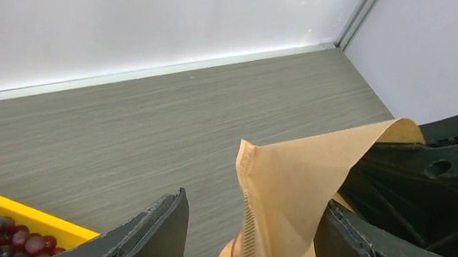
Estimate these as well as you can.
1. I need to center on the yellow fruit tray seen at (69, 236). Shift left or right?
left
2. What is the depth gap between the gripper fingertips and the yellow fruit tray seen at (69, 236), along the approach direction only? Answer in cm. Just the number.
11.8
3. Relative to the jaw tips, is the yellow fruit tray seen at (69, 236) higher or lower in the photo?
lower
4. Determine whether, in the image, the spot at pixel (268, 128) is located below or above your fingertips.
above
